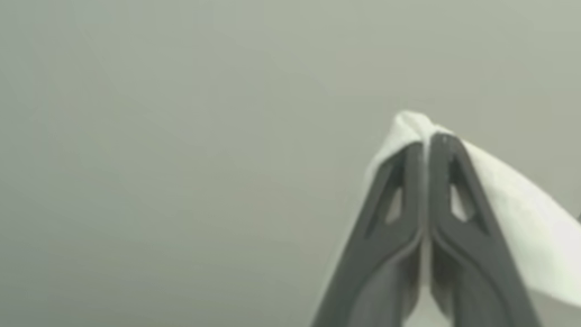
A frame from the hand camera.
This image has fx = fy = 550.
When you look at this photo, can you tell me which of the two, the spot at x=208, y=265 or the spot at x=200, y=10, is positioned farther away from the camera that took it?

the spot at x=208, y=265

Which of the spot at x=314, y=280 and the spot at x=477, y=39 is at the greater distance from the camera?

the spot at x=314, y=280

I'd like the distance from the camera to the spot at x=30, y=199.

25.9 inches

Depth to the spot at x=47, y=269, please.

27.4 inches

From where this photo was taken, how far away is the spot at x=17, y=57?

23.2 inches

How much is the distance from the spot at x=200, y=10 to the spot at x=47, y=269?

14.1 inches

